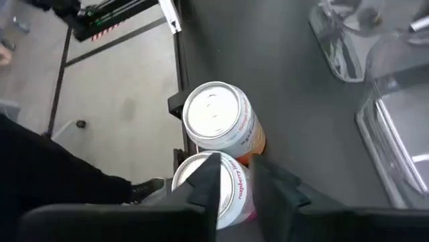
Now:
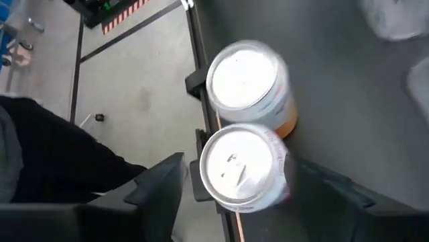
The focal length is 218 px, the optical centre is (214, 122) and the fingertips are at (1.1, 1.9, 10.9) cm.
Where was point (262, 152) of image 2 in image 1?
[226, 178]
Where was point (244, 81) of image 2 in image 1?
[215, 114]
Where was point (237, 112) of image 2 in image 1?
[208, 140]
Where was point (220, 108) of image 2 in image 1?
[193, 136]
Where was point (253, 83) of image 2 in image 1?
[222, 117]
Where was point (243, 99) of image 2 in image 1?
[213, 129]
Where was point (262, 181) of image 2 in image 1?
[225, 202]
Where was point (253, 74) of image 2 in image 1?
[222, 109]
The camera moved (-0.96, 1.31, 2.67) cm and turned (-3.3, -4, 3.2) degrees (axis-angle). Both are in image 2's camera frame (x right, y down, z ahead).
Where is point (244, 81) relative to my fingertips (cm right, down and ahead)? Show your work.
Match in image 1: (215, 114)
Lens distortion: small
With the camera's turn undone = (215, 114) rotated by (3.3, 4, -3.2) degrees = (229, 101)
Parallax in y = 101 − 81 = 20 px
Pixels from centre = 101 − 122 = -21 px
Depth = (focal length × move down − pixels from centre × move ahead) ÷ parallax = (218 × 1.31 − (-21) × 2.67) ÷ 20 = (285.58 − (-56.07)) ÷ 20 = 341.65 ÷ 20 = 17.1 cm
Right of the camera = (x − centre x) × depth ÷ focal length = (244 − 214) × 17.1 ÷ 218 = 2.4 cm
Down from the camera = (y − centre y) × depth ÷ focal length = (81 − 122) × 17.1 ÷ 218 = -3.2 cm
From the fingertips = (right, down, depth) − fingertips = (2.4, -3.2, 17.1) − (1.1, 1.9, 10.9) = (1.3, -5.1, 6.2) cm
Is that point where the fingertips would close? no
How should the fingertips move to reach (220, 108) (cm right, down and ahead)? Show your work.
Match in image 1: (193, 136)
Lens distortion: small
With the camera's turn undone = (193, 136) rotated by (3.3, 4, -3.2) degrees = (209, 124)
Parallax in y = 124 − 108 = 16 px
Pixels from centre = 124 − 122 = 2 px
Depth = (focal length × move down − pixels from centre × move ahead) ÷ parallax = (218 × 1.31 − 2 × 2.67) ÷ 16 = (285.58 − 5.34) ÷ 16 = 280.24 ÷ 16 = 17.5 cm
Right of the camera = (x − centre x) × depth ÷ focal length = (220 − 214) × 17.5 ÷ 218 = 0.5 cm
Down from the camera = (y − centre y) × depth ÷ focal length = (108 − 122) × 17.5 ÷ 218 = -1.1 cm
From the fingertips = (right, down, depth) − fingertips = (0.5, -1.1, 17.5) − (1.1, 1.9, 10.9) = (-0.6, -3.0, 6.6) cm
Is that point where the fingertips would close? no
